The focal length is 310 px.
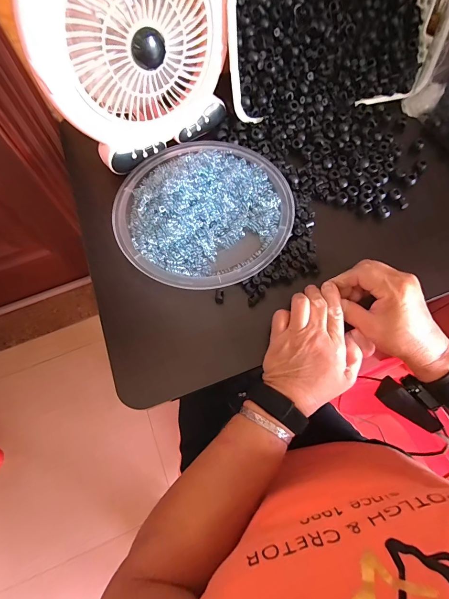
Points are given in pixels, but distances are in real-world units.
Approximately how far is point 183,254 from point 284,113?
27.3 cm

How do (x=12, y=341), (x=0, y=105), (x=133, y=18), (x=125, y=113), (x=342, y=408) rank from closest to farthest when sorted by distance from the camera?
(x=133, y=18), (x=125, y=113), (x=0, y=105), (x=342, y=408), (x=12, y=341)

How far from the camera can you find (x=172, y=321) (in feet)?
1.99

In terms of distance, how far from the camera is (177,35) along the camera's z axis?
36.6cm

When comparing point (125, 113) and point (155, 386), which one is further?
point (155, 386)

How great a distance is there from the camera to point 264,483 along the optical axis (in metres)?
0.30

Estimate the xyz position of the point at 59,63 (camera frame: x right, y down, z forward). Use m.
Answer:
(-0.177, -0.253, 0.327)

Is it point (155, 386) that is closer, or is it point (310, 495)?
point (310, 495)

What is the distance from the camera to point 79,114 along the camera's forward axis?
0.37m

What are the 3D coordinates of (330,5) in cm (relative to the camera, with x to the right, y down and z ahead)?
(15.3, -42.6, 44.2)

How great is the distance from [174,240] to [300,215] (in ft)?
0.56

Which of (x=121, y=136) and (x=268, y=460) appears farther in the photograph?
(x=121, y=136)

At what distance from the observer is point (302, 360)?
312 millimetres

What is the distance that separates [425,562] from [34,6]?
533mm

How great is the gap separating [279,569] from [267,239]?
32.1cm

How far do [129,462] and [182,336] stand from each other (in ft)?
2.17

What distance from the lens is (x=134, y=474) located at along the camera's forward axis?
1011mm

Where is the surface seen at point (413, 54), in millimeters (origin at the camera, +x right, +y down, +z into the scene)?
(292, -377, 473)

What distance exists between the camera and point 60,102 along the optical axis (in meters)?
0.35

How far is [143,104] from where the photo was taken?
40.2 cm

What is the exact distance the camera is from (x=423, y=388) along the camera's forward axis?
0.34 m

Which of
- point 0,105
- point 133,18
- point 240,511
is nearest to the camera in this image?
point 240,511

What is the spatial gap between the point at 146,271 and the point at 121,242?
5.8 centimetres
